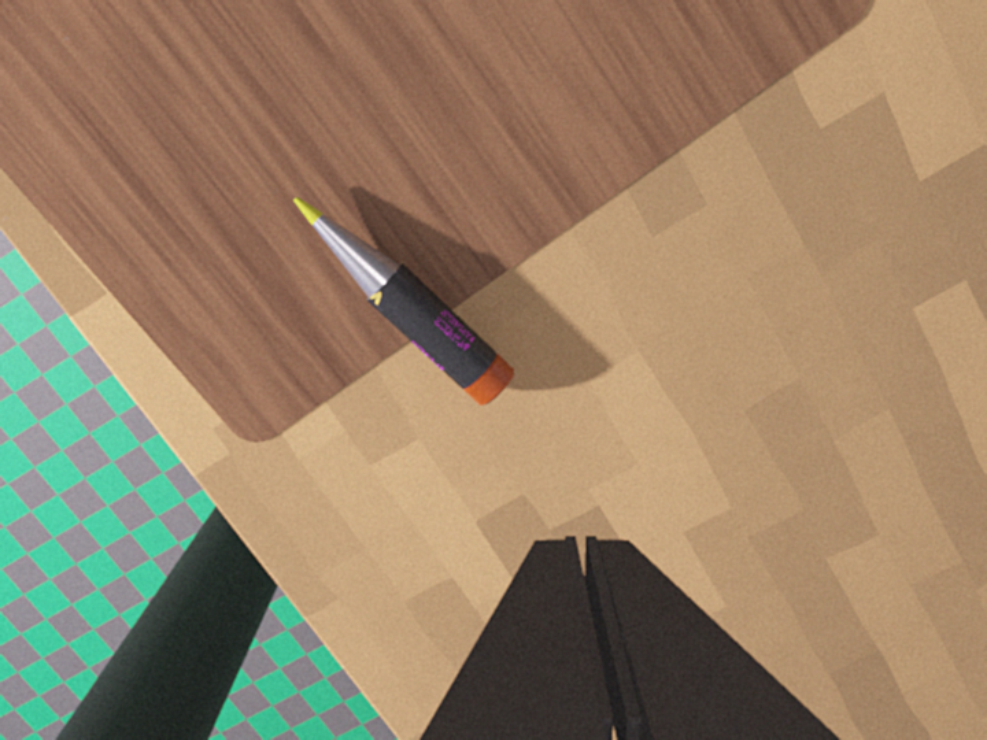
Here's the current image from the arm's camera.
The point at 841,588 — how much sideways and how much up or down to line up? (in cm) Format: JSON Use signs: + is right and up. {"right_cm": 13.7, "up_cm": -14.2}
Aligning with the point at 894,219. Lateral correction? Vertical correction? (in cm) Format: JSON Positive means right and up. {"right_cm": 13.7, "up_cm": 1.2}
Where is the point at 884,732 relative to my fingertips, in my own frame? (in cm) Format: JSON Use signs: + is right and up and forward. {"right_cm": 16.5, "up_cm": -21.5, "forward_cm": 23.6}
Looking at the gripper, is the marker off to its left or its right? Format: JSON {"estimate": "left"}
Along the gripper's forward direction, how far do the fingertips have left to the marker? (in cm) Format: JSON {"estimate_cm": 21.3}
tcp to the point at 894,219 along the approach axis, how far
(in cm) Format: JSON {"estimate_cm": 22.9}
